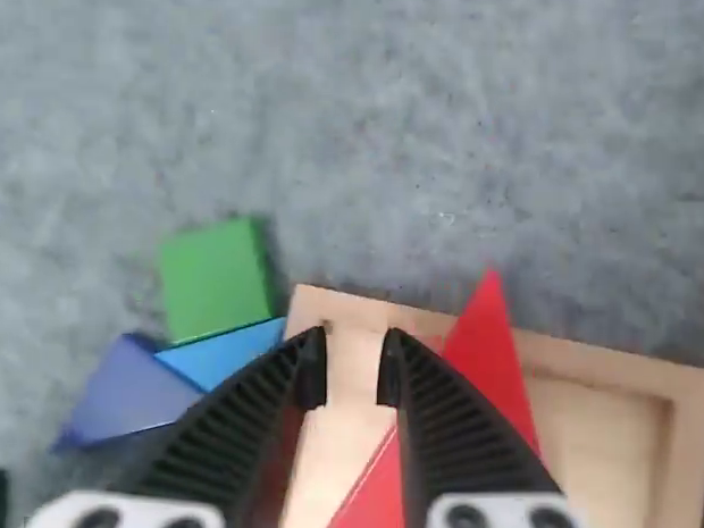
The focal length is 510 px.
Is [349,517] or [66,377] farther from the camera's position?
[66,377]

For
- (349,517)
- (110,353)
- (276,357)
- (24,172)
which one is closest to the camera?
(276,357)

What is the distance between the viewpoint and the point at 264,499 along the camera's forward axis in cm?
8.6

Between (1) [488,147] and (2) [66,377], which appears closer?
(1) [488,147]

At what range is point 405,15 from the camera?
17.8 cm

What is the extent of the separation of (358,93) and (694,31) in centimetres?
10.6

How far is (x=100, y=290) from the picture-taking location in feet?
0.620

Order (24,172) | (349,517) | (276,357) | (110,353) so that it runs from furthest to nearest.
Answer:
1. (24,172)
2. (110,353)
3. (349,517)
4. (276,357)

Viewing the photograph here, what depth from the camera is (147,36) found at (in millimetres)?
203

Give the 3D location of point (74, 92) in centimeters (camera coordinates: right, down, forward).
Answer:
(-11.1, -6.9, 20.8)

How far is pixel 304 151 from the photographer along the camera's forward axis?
0.588 feet

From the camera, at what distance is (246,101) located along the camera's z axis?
18.8 centimetres

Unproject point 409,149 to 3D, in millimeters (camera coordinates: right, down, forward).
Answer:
(19, -38, 170)

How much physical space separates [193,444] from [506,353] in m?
0.080

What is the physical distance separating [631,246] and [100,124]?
194 millimetres

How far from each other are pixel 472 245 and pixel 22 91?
7.64 inches

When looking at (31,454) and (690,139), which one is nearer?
(690,139)

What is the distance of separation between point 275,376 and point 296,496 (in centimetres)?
7.0

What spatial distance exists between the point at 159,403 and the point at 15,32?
0.174 metres

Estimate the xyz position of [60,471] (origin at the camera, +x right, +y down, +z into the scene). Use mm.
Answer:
(-102, 73, 182)

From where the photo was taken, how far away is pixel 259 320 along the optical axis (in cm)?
16.4

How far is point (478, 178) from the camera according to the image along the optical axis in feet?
0.534

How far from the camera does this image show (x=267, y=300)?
165 millimetres
